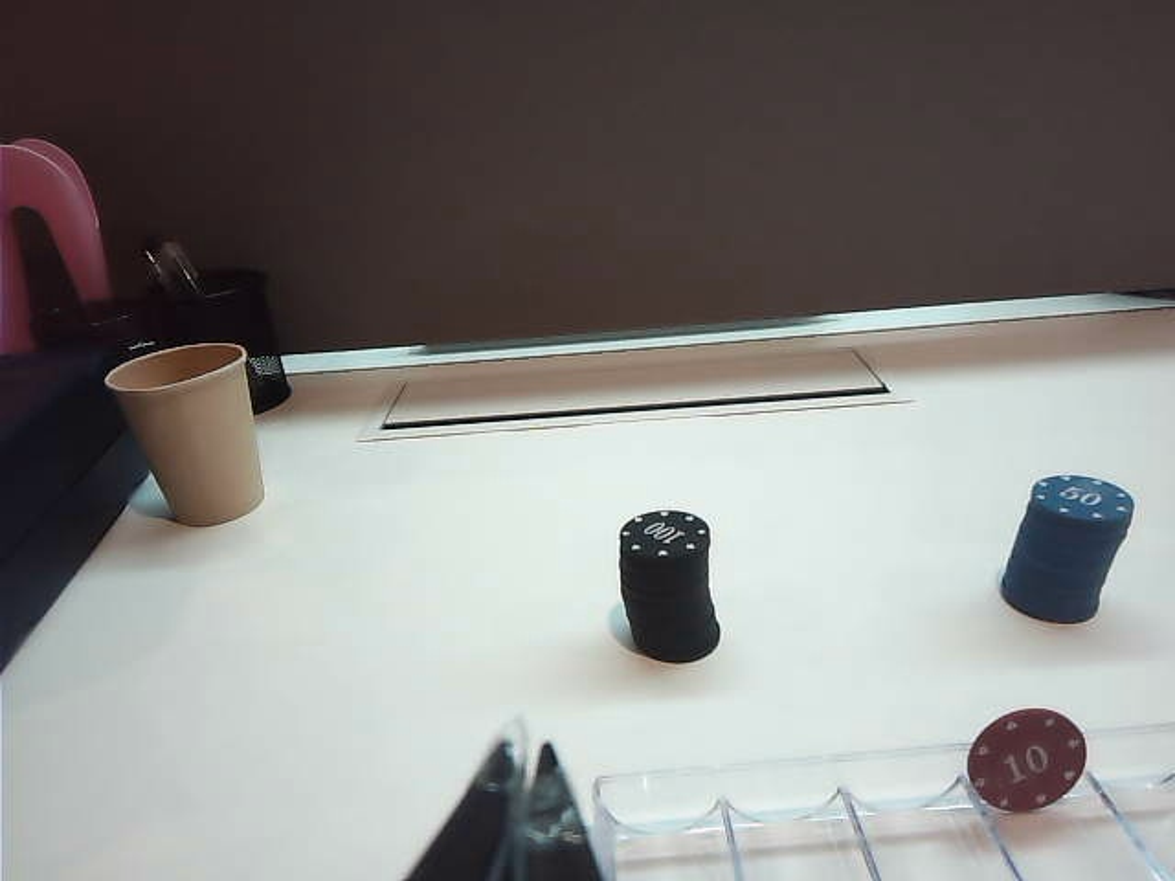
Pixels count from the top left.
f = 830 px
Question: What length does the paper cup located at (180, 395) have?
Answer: roughly 11 cm

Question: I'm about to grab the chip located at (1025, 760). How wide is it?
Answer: roughly 4 cm

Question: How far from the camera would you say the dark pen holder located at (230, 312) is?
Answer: roughly 63 cm

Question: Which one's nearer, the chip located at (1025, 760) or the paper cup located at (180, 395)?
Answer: the chip

